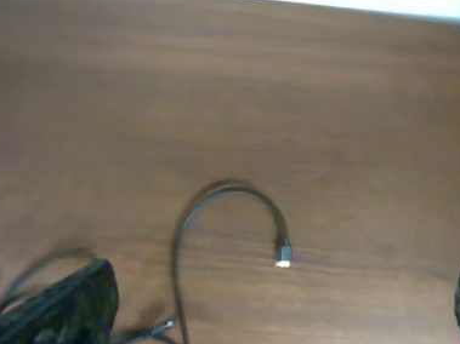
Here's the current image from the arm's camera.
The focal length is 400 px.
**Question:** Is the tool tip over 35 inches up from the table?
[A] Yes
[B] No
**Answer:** [B] No

